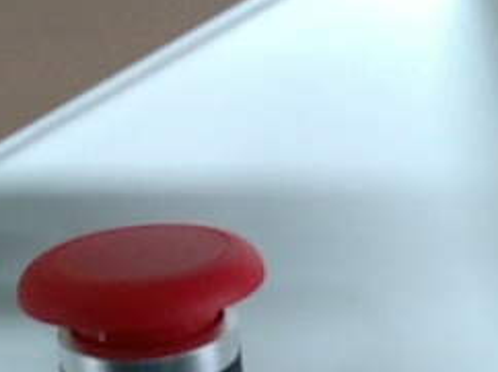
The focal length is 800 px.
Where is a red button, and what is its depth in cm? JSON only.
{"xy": [140, 290], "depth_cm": 12.8}
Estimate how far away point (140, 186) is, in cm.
23.7
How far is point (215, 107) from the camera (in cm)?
23.5
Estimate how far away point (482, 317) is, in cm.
24.5
